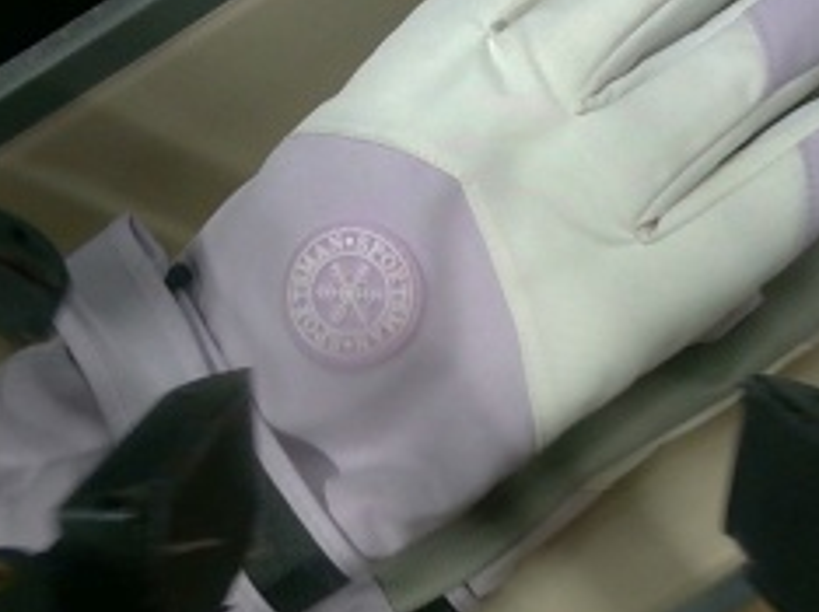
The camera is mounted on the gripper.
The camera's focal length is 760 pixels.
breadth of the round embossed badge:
28 millimetres
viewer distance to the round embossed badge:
160 millimetres
